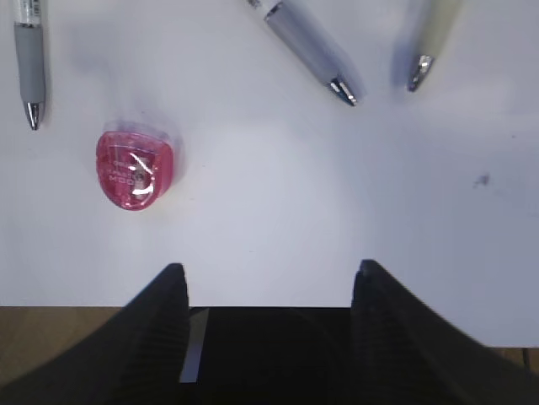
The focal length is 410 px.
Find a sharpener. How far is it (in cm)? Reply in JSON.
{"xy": [136, 169], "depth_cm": 21.7}
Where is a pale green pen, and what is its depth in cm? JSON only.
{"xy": [429, 38], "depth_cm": 17.7}
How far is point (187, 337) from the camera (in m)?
0.12
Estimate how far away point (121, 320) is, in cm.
8.7
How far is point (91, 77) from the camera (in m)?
0.22
